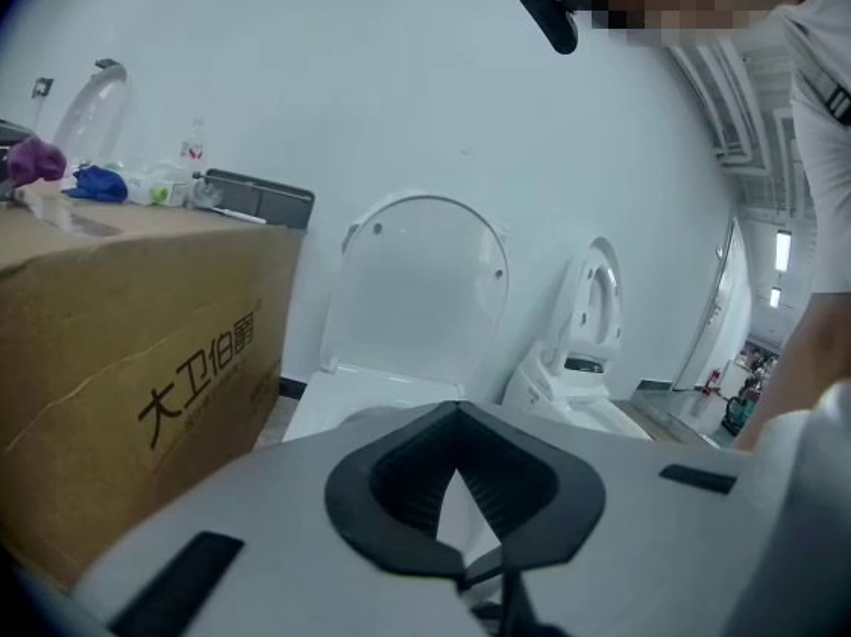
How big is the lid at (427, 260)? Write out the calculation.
Real span ≈ 38.2 cm
Endpoints: (402, 374), (441, 198)
Apparent span = √((441 - 402)² + (374 - 198)²) = 180 px
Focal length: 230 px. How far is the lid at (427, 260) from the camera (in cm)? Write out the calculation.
Depth = focal length · real span / apparent span = 230 · 38.2 / 180 = 48.8 cm
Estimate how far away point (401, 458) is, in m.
0.065
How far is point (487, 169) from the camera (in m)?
0.720
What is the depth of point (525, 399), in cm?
75.4
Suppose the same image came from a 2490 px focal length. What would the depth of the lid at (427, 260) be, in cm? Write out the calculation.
Depth = focal length · real span / apparent span = 2490 · 38.2 / 180 = 528.4 cm
